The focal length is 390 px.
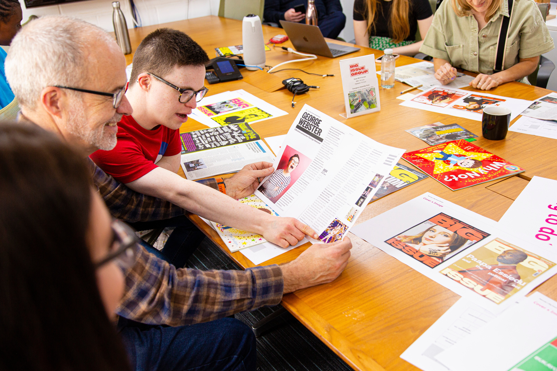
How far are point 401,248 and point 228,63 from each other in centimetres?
180

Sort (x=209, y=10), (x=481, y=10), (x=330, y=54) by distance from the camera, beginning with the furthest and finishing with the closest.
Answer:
(x=209, y=10) > (x=330, y=54) > (x=481, y=10)

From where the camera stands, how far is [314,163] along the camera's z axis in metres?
1.19

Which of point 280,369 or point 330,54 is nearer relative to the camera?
point 280,369

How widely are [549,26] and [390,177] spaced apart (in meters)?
2.82

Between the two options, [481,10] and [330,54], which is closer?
[481,10]

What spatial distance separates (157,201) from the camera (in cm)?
128

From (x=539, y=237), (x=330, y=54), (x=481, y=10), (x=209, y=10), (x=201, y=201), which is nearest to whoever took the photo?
(x=539, y=237)

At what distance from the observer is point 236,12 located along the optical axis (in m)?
3.93

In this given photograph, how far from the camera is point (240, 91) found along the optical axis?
2150 millimetres

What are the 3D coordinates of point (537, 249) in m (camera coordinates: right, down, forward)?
(0.62, 0.15, 0.92)

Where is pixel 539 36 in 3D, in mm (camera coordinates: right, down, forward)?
(1303, -742, 1930)

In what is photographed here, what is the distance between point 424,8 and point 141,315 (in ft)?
8.99

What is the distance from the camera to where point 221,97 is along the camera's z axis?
6.86ft

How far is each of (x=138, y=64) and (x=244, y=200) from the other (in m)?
0.63

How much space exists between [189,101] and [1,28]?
131 cm

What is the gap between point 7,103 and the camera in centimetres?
174

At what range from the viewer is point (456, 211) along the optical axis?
3.54 feet

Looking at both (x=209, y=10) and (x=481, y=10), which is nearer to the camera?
(x=481, y=10)

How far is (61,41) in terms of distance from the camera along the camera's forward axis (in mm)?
922

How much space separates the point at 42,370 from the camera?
1.44 ft

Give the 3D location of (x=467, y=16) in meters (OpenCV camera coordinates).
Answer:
(0.99, -0.89, 2.03)

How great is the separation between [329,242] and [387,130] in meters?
0.74
